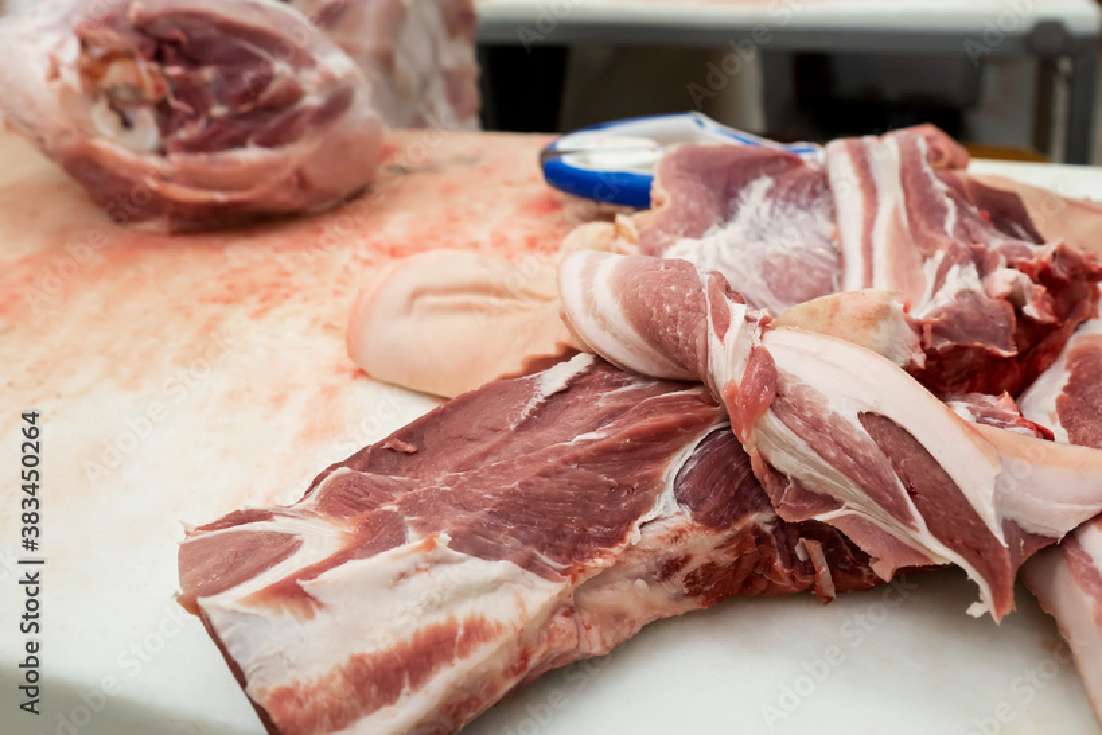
Q1. How far into the scene is the piece of pork skin at <456, 322>, counting from the camera?
Options: 1.159 metres | 1.910 metres | 0.427 metres | 0.704 metres
A1. 0.704 metres

Q2. depth of the blue tool on board
Options: 0.358 metres | 0.563 metres | 0.887 metres
A2. 0.887 metres

Q3. Along the viewing direction, how far away is the raw pork meat at <495, 553>?
Options: 0.370 metres | 0.536 metres
A3. 0.536 metres

Q4. Quick one: depth of the chunk of meat with bone at <842, 426>?
Options: 2.545 metres | 1.181 metres | 0.548 metres
A4. 0.548 metres

